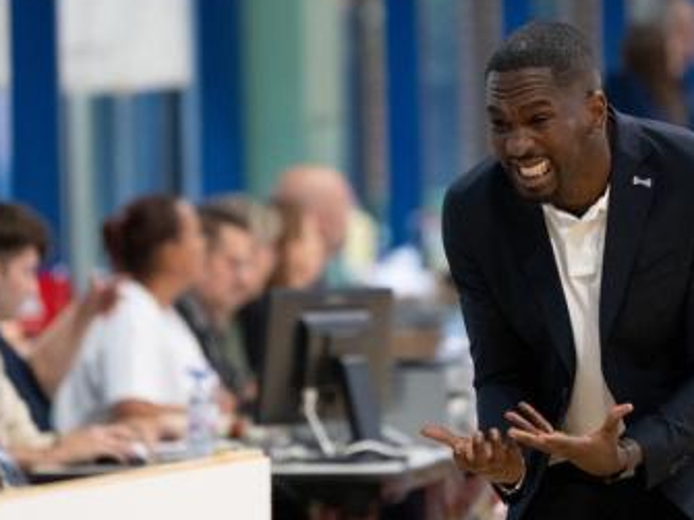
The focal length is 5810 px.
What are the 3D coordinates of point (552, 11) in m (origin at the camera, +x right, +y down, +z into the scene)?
(1.17, -1.41, 33.02)

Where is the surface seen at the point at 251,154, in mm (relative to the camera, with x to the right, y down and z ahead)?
(-365, -405, 22248)

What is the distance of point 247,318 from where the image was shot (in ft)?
55.9

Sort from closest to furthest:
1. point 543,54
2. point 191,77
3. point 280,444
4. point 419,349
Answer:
point 543,54 < point 280,444 < point 419,349 < point 191,77

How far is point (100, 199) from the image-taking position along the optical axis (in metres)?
20.8

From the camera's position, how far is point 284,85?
22.1m

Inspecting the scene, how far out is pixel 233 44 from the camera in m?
22.1

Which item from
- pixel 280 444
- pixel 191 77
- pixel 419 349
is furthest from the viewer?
pixel 191 77

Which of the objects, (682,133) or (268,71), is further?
(268,71)

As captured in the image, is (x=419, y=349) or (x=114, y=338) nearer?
(x=114, y=338)

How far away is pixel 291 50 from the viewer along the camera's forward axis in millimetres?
22041

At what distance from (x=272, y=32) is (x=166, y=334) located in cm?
796

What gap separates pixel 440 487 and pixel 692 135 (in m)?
6.02

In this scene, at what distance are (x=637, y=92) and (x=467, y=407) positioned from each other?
15.0ft

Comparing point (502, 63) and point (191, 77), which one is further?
point (191, 77)

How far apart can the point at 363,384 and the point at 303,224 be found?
434 cm

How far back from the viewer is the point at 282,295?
13127mm

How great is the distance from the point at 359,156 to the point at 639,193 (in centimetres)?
1947

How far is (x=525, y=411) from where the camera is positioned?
25.6 feet

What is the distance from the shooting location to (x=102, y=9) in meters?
20.2

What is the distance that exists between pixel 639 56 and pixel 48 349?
558cm

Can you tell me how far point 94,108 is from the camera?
68.2 feet

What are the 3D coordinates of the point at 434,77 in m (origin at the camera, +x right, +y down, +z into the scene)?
(0.45, -0.94, 29.85)
